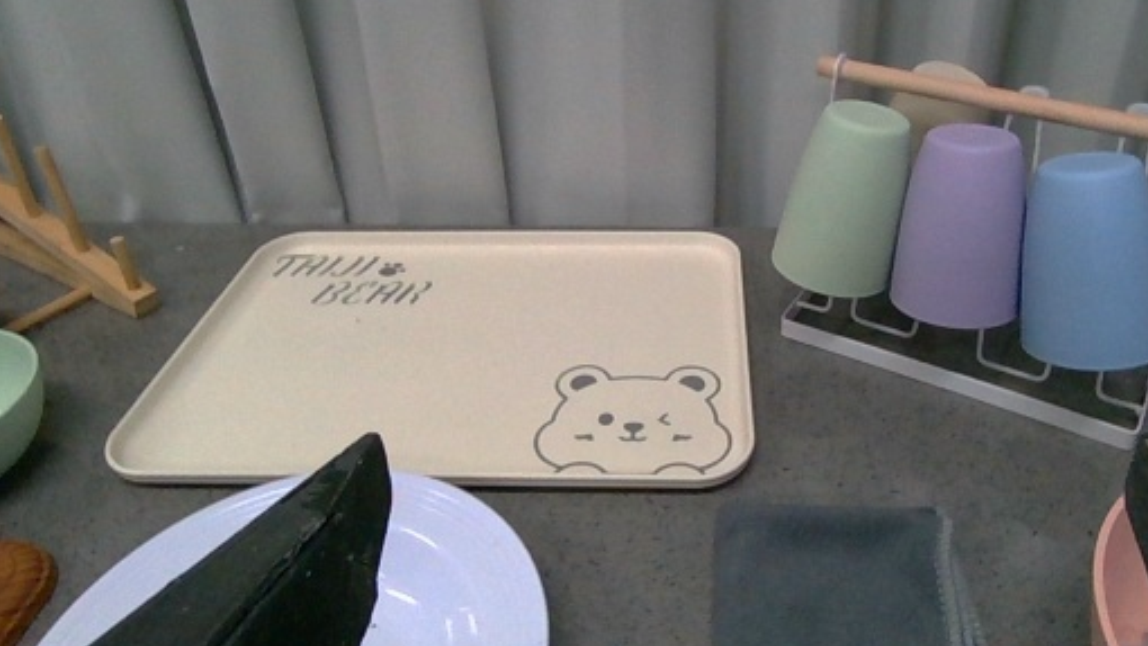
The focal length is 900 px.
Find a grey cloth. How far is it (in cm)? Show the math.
Location: (849, 640)
Endpoints: (714, 629), (980, 629)
Size in pixels = 980 - 714 = 266 px
True size ~ 12.2 cm
Distance from the camera = focal length * true size / size in pixels = 900 * 12.2 / 266 = 41.3 cm
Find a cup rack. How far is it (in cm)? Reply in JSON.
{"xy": [984, 368], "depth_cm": 57.7}
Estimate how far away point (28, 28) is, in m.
0.681
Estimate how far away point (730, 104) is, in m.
0.731
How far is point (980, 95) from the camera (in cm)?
54.0
